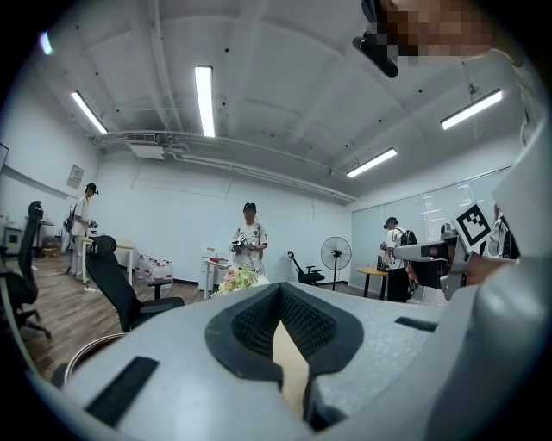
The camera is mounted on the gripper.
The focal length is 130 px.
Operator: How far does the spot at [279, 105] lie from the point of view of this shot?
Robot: roughly 2.17 meters
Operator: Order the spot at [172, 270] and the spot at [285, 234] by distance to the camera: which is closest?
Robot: the spot at [172, 270]
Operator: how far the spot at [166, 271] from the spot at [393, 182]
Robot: roughly 5.96 meters
